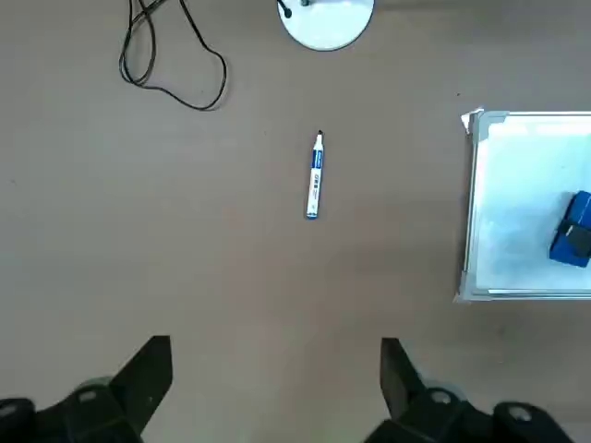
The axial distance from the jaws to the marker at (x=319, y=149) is 41.1 cm.
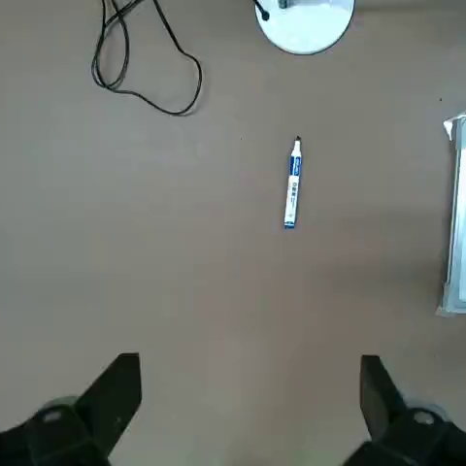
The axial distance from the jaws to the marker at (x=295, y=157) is 42.2 cm.
